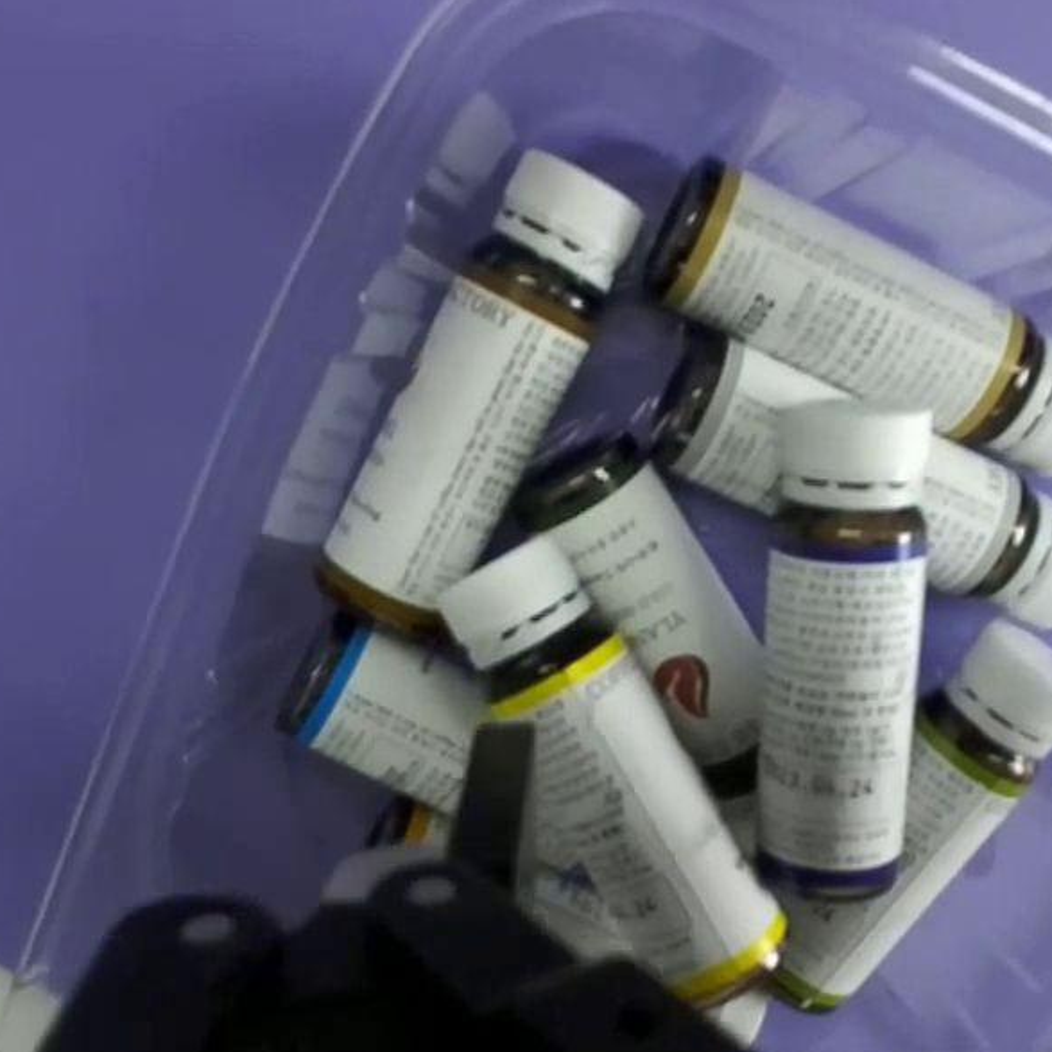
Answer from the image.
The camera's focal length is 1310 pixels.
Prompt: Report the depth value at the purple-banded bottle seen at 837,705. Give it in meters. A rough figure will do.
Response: about 0.20 m

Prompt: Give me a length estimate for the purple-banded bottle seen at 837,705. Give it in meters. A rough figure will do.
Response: about 0.08 m

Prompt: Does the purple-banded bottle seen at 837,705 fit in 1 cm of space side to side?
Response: no

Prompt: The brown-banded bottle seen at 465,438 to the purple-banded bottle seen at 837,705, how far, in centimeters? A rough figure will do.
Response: about 7 cm

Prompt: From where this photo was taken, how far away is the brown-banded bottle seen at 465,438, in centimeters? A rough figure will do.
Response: about 20 cm

